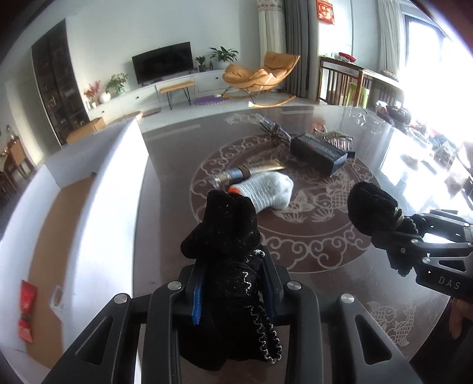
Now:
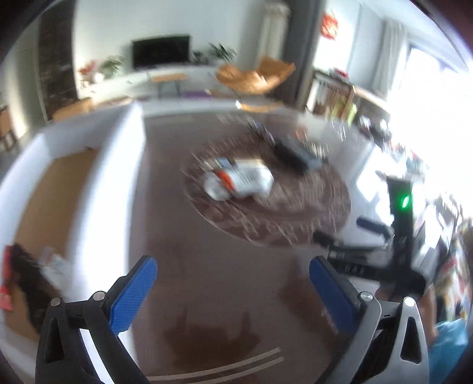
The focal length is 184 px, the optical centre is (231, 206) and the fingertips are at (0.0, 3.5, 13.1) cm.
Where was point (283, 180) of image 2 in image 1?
[306, 185]
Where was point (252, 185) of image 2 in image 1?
[269, 197]
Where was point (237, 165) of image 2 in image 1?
[250, 175]
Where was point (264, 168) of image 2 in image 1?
[281, 174]
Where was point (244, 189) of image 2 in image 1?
[260, 204]
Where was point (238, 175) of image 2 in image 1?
[251, 187]
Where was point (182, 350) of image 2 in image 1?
out of view
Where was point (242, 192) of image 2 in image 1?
[258, 208]
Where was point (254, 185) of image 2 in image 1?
[271, 197]
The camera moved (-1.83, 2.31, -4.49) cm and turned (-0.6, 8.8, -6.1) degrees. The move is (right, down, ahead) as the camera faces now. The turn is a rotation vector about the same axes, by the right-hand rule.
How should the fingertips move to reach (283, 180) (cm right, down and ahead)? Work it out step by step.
Match in image 1: (306, 185)
Lens distortion: small
With the camera's turn undone = (306, 185) rotated by (0.6, -8.8, 6.1) degrees = (277, 190)
Disparity in y = 190 - 180 = 10 px
Pixels from centre = 190 - 206 = -16 px
Depth = (focal length × move down - pixels from centre × move ahead) / disparity = (184 × 2.31 - (-16) × (-4.49)) / 10 = (425.04 - 71.84) / 10 = 353.2 / 10 = 35.3 cm
Right of the camera ≈ 10.3 cm
Down from the camera ≈ -5.2 cm
Offset = (right, down, depth) - fingertips = (10.3, -5.2, 35.3) - (0.0, 3.5, 13.1) = (10.3, -8.7, 22.2) cm
Between the fingers? no
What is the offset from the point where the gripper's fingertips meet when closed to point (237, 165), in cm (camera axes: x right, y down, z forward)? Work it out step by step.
Match in image 1: (250, 175)
Lens distortion: small
With the camera's turn undone = (250, 175) rotated by (0.6, -8.8, 6.1) degrees = (225, 174)
Disparity in x = 225 - 237 = -12 px
Pixels from centre = 225 - 231 = -6 px
Depth = (focal length × move right - pixels from centre × move ahead) / disparity = (184 × (-1.83) - (-6) × (-4.49)) / (-12) = (-336.72 - 26.94) / (-12) = -363.66 / (-12) = 30.3 cm
Right of the camera ≈ 1.1 cm
Down from the camera ≈ -6.9 cm
Offset = (right, down, depth) - fingertips = (1.1, -6.9, 30.3) - (0.0, 3.5, 13.1) = (1.1, -10.4, 17.2) cm
Between the fingers? no
